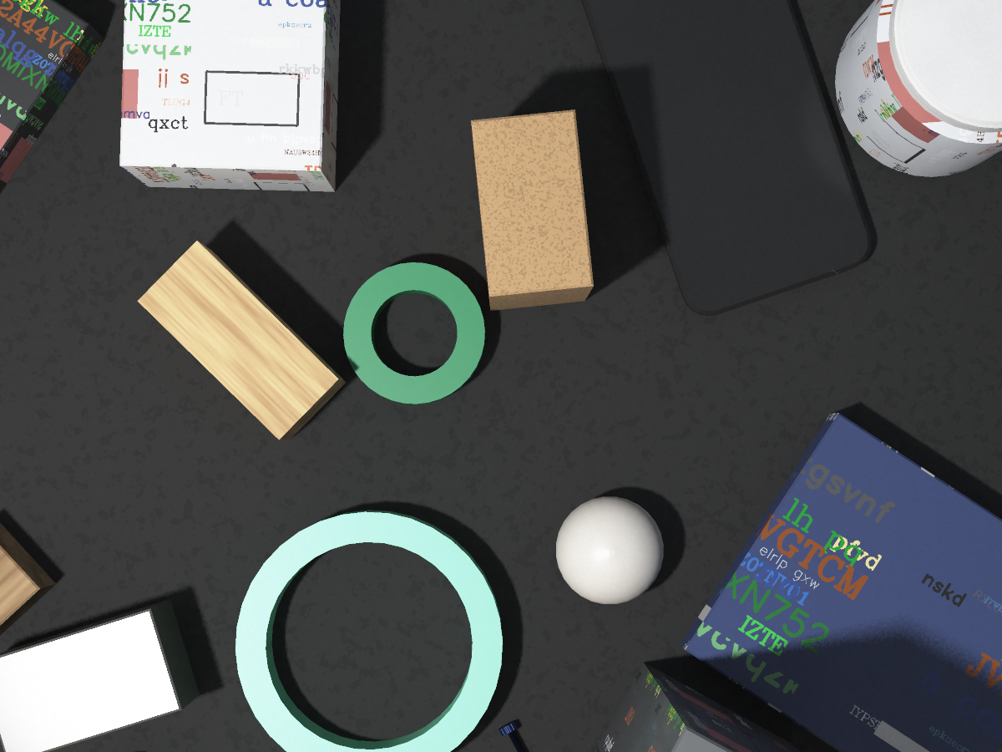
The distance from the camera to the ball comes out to 86 cm.
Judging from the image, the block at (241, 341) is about 7 cm long.
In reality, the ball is 4 cm wide.
